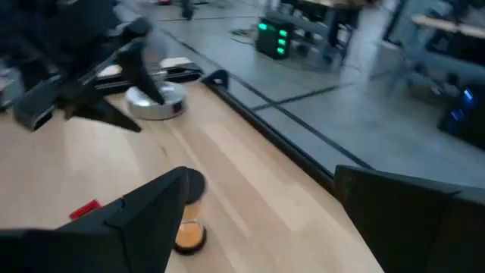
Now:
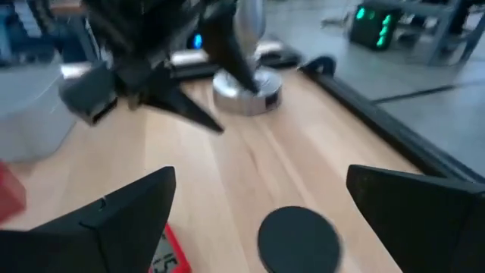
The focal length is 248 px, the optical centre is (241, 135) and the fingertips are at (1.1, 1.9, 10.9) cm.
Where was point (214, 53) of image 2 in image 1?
[127, 78]
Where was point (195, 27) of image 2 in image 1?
[115, 57]
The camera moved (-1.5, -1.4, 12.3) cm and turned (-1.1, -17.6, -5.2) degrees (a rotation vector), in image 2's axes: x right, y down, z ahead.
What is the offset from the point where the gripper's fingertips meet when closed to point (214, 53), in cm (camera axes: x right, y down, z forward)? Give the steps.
In image 1: (127, 78)
Lens distortion: small
Corrected for the turn = (127, 78) rotated by (1.1, 17.6, 5.2) degrees = (215, 72)
Parallax in y = 72 - 53 = 19 px
Pixels from centre = 72 - 135 = -63 px
Depth = (focal length × move down - pixels from centre × move ahead) / parallax = (248 × (-1.4) - (-63) × 12.3) / 19 = (-347.2 - (-774.9)) / 19 = 427.7 / 19 = 22.5 cm
Right of the camera = (x - centre x) × depth / focal length = (214 - 241) × 22.5 / 248 = -2.4 cm
Down from the camera = (y - centre y) × depth / focal length = (53 - 135) × 22.5 / 248 = -7.4 cm
Offset = (right, down, depth) - fingertips = (-2.4, -7.4, 22.5) - (1.1, 1.9, 10.9) = (-3.5, -9.3, 11.6) cm
Would the fingertips close on that exact spot? no
